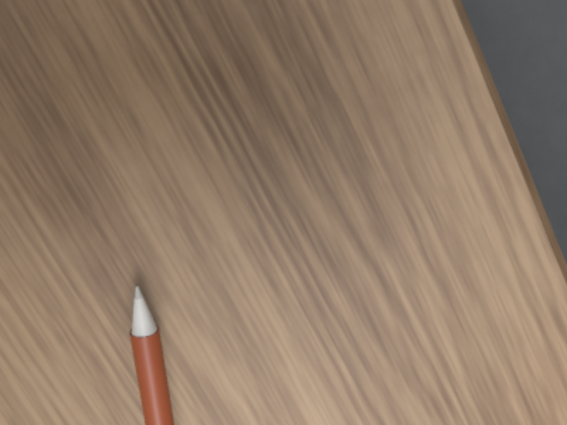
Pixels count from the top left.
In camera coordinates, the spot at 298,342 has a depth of 9.3 inches.
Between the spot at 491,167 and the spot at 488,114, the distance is 0.5 inches.
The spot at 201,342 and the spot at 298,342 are 1.0 inches apart.
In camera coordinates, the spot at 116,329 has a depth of 9.2 inches.
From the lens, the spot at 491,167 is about 8.7 inches away.
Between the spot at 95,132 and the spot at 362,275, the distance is 2.9 inches.
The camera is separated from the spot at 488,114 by 8.5 inches.
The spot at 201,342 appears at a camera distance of 9.3 inches.
